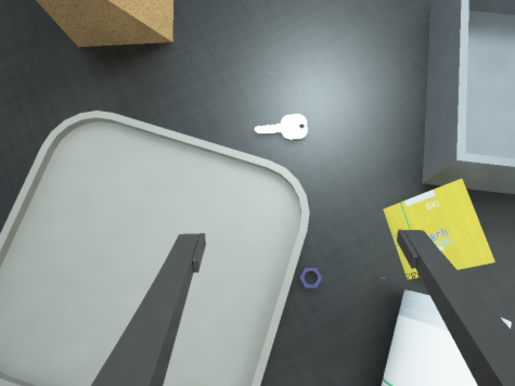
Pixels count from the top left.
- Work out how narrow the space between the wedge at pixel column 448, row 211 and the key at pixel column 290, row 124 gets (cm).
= 7.6
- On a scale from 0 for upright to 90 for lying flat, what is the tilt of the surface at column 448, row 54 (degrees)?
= 0
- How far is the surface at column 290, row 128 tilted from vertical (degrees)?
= 90
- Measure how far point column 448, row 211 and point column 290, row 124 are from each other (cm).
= 12.3
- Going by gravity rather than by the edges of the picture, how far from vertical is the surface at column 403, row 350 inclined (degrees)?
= 25
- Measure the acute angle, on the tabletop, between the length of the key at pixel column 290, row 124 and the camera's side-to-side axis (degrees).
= 3
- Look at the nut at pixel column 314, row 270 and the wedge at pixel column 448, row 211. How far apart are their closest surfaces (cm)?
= 5.5
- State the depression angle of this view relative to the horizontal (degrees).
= 78
